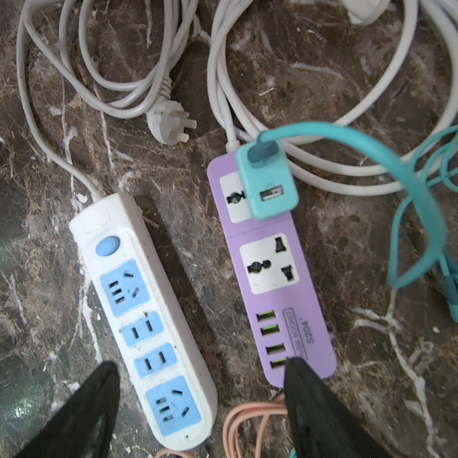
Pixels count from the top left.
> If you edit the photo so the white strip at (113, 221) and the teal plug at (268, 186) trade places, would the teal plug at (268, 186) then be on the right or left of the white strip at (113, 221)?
left
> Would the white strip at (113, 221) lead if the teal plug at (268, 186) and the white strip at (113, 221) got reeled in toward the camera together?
no
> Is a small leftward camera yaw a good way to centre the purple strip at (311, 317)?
no
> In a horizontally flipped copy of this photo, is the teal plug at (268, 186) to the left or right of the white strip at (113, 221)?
left
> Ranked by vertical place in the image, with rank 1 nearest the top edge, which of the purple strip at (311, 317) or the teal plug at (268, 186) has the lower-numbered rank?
the teal plug
